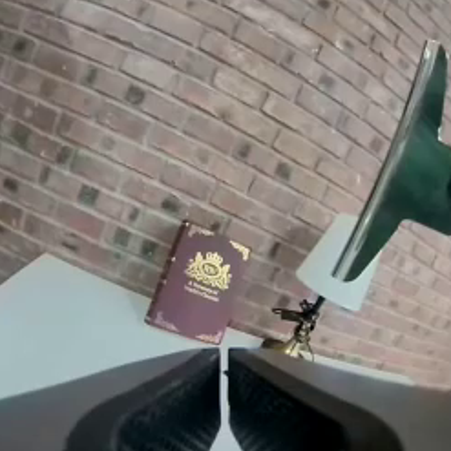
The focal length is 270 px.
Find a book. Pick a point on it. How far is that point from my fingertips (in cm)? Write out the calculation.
Where the fingertips would meet: pixel (236, 335), depth ≈ 11.0 cm
Book: pixel (201, 282), depth ≈ 54.7 cm
Forward = object depth - fingertip depth = 54.7 - 11.0 = 43.7 cm
Right of the fingertips ≈ -4.0 cm
Down from the fingertips ≈ 9.4 cm
Total distance = sqrt(forward^2 + right^2 + down^2) = sqrt(43.7^2 + (-4.0)^2 + 9.4^2) = 44.9 cm
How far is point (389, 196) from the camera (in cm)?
16.6
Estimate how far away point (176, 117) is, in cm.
56.0
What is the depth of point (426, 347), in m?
0.83
